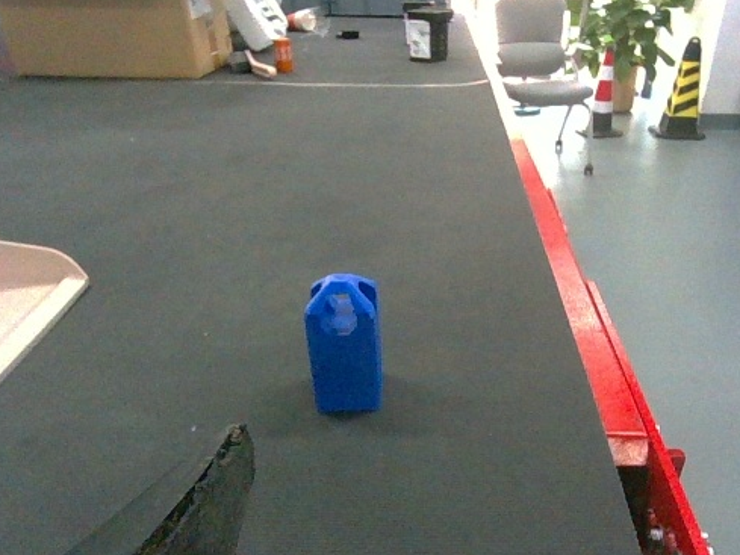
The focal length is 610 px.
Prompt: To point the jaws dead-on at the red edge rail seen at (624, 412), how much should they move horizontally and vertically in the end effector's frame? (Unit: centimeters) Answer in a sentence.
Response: To line the gripper up with the red edge rail seen at (624, 412) in its own frame, it should move 11.8 cm right and 21.5 cm down.

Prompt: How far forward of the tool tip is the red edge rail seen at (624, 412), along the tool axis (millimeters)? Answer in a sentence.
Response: The forward distance from the fingertips along the tool axis to the red edge rail seen at (624, 412) is 267 mm.

